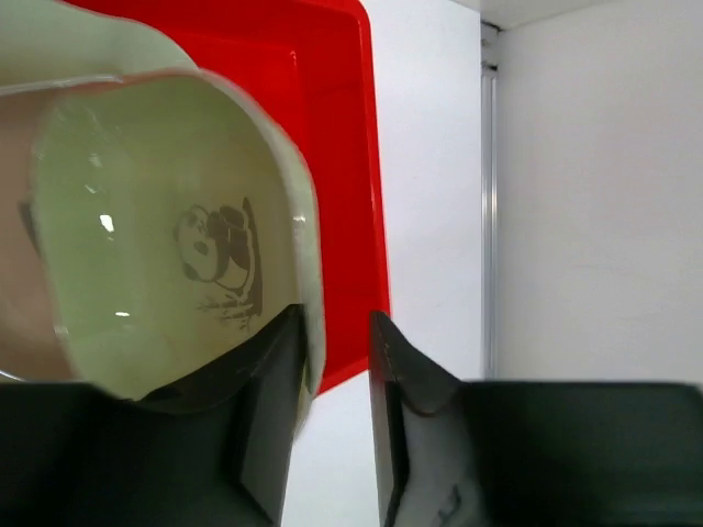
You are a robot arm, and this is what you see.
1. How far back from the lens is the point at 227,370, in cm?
8.8 cm.
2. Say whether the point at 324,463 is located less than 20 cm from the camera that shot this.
No.
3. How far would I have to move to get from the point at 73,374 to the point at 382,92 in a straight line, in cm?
37.7 cm.
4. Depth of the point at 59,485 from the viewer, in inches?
1.3 in.
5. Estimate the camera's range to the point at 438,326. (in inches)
22.4 in.
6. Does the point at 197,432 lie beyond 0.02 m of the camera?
Yes.
